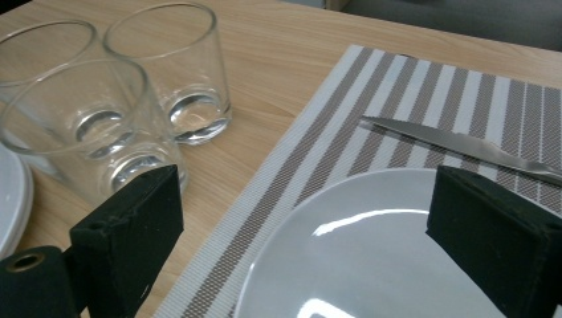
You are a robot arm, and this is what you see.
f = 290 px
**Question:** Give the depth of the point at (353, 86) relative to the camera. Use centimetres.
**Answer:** About 26.4 cm.

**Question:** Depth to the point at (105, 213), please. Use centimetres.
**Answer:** Roughly 6.4 cm from the viewpoint.

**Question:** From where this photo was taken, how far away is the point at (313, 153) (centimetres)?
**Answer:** I'd estimate 22.0 cm.

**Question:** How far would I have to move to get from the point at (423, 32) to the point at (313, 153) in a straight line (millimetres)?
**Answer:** Around 208 mm.

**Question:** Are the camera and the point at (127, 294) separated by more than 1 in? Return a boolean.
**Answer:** True

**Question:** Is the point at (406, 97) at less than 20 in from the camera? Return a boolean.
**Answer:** True

